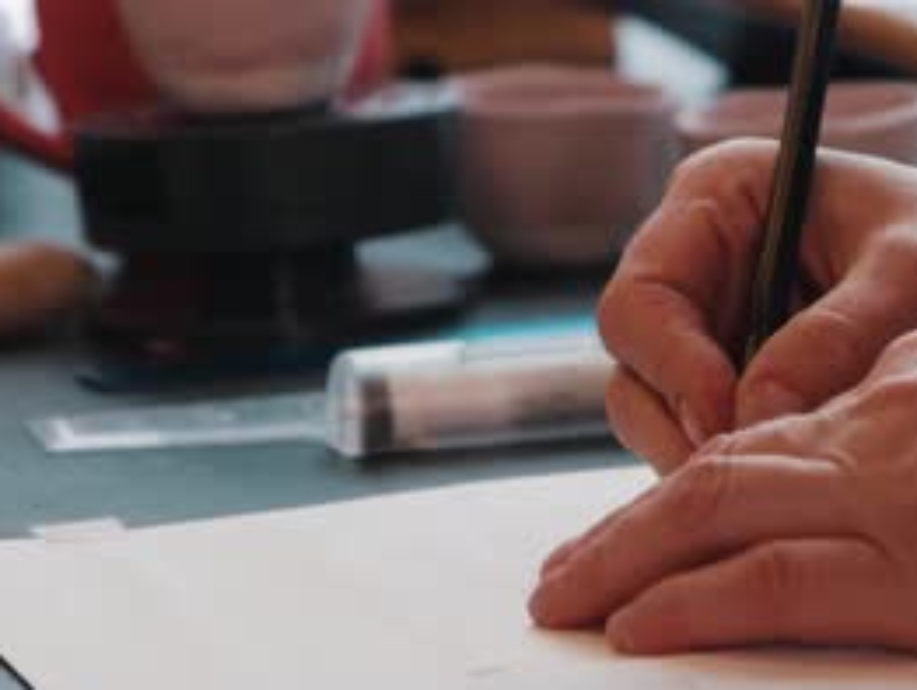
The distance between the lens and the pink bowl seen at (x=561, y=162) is 4 feet.
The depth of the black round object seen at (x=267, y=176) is 4 feet.
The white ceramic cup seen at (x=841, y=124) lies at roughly 4 feet from the camera.
